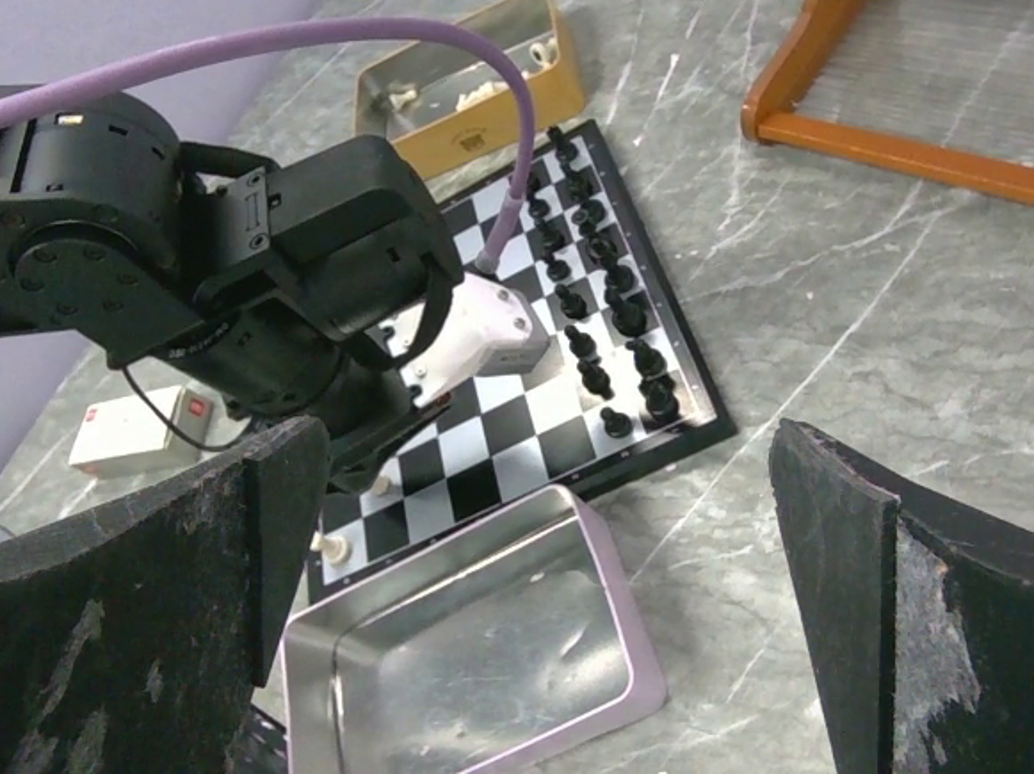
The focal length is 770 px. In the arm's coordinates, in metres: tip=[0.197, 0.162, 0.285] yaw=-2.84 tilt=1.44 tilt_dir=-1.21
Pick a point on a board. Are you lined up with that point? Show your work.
Board: pixel (520, 410)
Going straight down, the gripper lands at: (793, 668)
Error right in the picture ~ -0.143 m
Error up in the picture ~ 0.157 m
Picture right, in the arm's axes = (cos(yaw), sin(yaw)) = (cos(-2.84), sin(-2.84)) = (-0.955, -0.297)
Picture up, in the arm's axes = (-sin(yaw), cos(yaw)) = (0.297, -0.955)
Move = error right * picture right + error up * picture up = -0.143 * (-0.955, -0.297) + 0.157 * (0.297, -0.955) = (0.183, -0.107) m
Goal = tip + move = (0.197, 0.162) + (0.183, -0.107) = (0.380, 0.055) m
Length of the move = sqrt(0.183**2 + (-0.107)**2) = 0.212 m
Lined up (within 0.02 m)? 0.212 >= 0.02, so no
